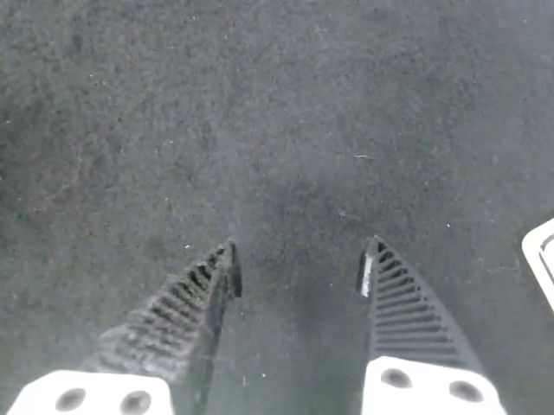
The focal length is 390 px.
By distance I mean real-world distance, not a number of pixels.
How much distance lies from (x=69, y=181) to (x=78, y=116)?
0.027 meters

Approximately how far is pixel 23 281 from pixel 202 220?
0.070 m

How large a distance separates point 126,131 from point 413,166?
12.1 cm

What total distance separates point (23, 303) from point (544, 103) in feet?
0.772

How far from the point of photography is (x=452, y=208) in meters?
0.170

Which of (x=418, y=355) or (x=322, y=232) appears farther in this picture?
(x=322, y=232)

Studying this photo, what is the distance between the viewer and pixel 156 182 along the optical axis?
15.9cm

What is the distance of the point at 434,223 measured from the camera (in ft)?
0.552

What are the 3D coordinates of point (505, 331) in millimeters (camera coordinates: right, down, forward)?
(97, 54, 165)

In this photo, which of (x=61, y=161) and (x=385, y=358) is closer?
(x=385, y=358)

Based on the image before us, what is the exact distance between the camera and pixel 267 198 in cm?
16.3

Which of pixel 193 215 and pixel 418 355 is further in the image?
pixel 193 215

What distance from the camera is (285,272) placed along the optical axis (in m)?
0.160

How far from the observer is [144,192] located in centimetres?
15.8

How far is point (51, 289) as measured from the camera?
0.495 feet

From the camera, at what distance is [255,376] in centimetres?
15.4

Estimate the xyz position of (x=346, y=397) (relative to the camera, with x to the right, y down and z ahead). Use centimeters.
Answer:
(3.0, 7.8, 15.7)

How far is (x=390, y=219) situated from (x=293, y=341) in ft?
0.212

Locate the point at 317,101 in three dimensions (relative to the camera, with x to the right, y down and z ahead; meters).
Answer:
(0.019, -0.043, 0.169)

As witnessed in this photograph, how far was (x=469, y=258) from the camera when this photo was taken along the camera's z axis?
0.550ft

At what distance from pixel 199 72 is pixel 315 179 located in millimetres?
67
